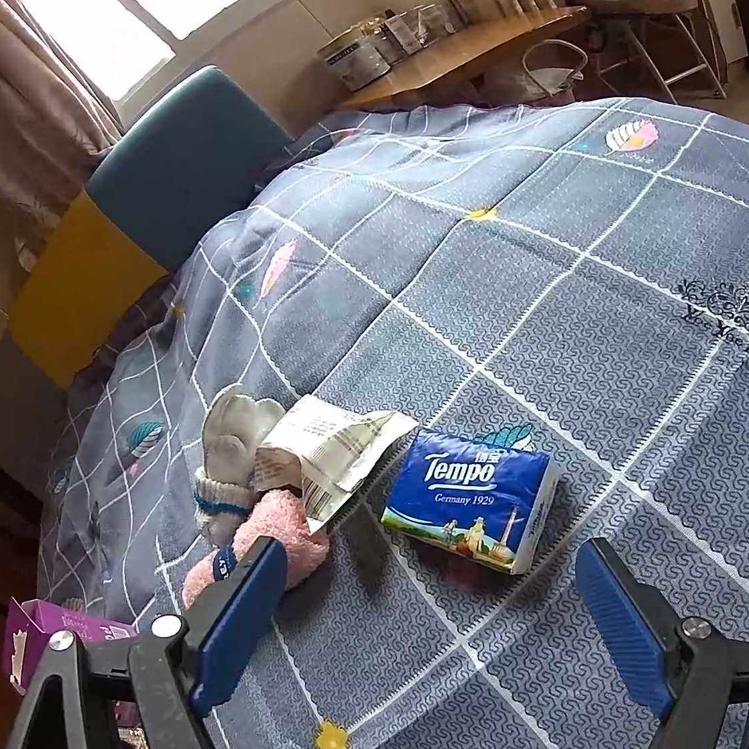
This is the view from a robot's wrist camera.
Let's figure out how wide the tissue pack is.
=> 53 mm.
distance camera the tissue pack
=> 179 mm.
